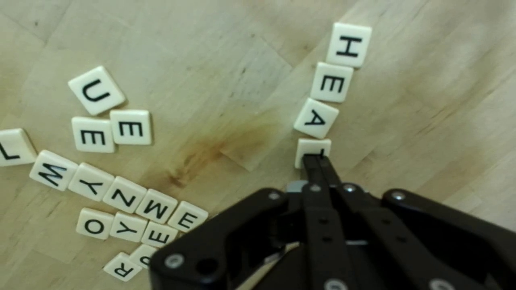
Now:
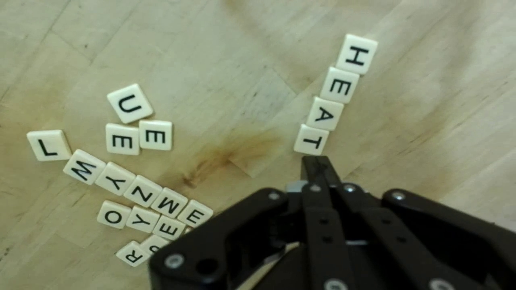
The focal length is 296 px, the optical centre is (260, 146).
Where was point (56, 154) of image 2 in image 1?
[19, 156]
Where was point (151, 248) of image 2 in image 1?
[142, 259]
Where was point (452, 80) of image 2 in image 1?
[480, 38]
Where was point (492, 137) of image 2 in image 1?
out of view
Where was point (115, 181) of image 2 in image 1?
[91, 185]
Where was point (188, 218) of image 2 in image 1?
[180, 223]
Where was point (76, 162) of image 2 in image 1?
[43, 165]
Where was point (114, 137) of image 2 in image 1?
[83, 132]
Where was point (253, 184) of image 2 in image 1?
[251, 179]
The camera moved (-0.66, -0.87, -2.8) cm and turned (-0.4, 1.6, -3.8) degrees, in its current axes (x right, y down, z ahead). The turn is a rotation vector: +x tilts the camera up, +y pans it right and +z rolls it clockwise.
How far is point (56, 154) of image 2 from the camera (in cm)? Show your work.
Match in image 1: (19, 156)
Lens distortion: small
Without the rotation = (19, 156) rotated by (0.4, -1.6, 3.8) degrees = (5, 137)
Disparity in x = 5 - 56 = -51 px
Pixels from centre = 5 - 260 = -255 px
Depth = (focal length * move right - pixels from centre * move ahead) / disparity = (296 * (-0.66) - (-255) * (-2.8)) / (-51) = (-195.36 - 714) / (-51) = -909.36 / (-51) = 17.8 cm
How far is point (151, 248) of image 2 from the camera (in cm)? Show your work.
Match in image 1: (142, 259)
Lens distortion: small
Without the rotation = (142, 259) rotated by (0.4, -1.6, 3.8) degrees = (125, 250)
Disparity in x = 125 - 151 = -26 px
Pixels from centre = 125 - 260 = -135 px
Depth = (focal length * move right - pixels from centre * move ahead) / disparity = (296 * (-0.66) - (-135) * (-2.8)) / (-26) = (-195.36 - 378) / (-26) = -573.36 / (-26) = 22.1 cm
